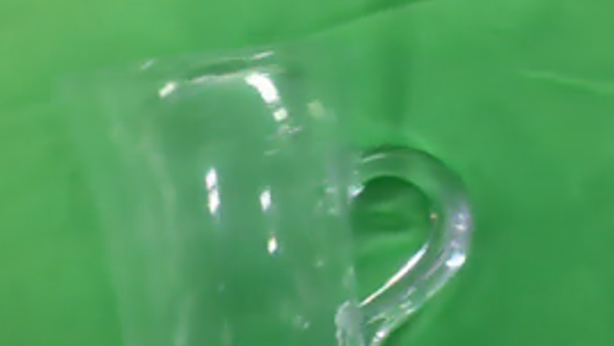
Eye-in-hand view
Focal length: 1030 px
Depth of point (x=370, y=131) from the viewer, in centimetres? 35.9 centimetres
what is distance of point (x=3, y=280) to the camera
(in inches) 14.7 inches
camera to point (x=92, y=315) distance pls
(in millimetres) 369 millimetres
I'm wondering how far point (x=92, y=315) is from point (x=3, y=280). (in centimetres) 3.4 centimetres
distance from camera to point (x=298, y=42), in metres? 0.363 metres
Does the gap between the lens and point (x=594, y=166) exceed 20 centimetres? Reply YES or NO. YES
